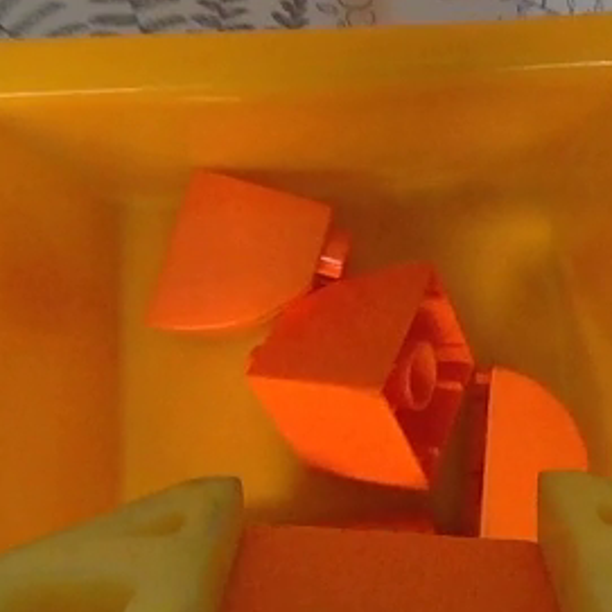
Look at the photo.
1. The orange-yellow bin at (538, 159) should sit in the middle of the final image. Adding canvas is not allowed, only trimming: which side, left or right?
left
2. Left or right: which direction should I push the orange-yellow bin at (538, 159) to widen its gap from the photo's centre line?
right
